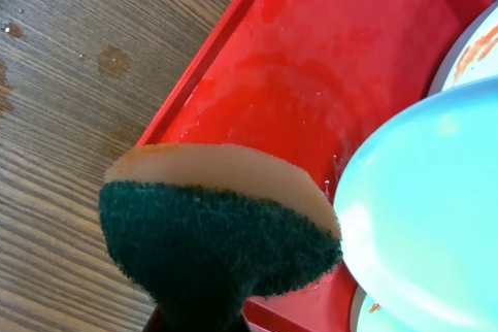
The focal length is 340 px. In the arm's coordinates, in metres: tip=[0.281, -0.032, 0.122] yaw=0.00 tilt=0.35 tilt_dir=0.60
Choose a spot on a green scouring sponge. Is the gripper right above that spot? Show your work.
Green scouring sponge: at (218, 220)
Spot straight below the gripper: (139, 185)
Error right in the picture: about -0.002 m
Error up in the picture: about 0.033 m, after correcting for the viewing angle (in raw pixels, the point is below the landing spot)
Picture right, in the arm's axes = (cos(yaw), sin(yaw)) = (cos(0.00), sin(0.00)) = (1.000, 0.000)
Picture up, in the arm's axes = (-sin(yaw), cos(yaw)) = (0.000, 1.000)
Move = error right * picture right + error up * picture up = -0.002 * (1.000, 0.000) + 0.033 * (0.000, 1.000) = (-0.002, 0.033) m
Goal = tip + move = (0.281, -0.032) + (-0.002, 0.033) = (0.279, 0.001) m
Length of the move = sqrt((-0.002)^2 + 0.033^2) = 0.033 m
Lined up (within 0.02 m)? 0.033 >= 0.02, so no
